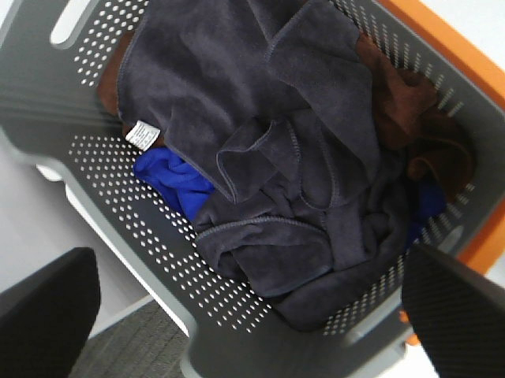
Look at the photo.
how far ahead of the gripper tips is the dark charcoal towel seen at [255, 87] along its axis
Use centimetres.
30.1cm.
Distance the end effector must still advance to draw even with the grey basket seen at [57, 126], in centimetres?
27.9cm.
Do you know how far the fingertips are from the bright blue cloth seen at [185, 189], in centimetres?
30.2cm.
Estimate the left/right move needed to align the gripper with the grey basket seen at [57, 126]. Use centimetres.
Left 18.7cm.
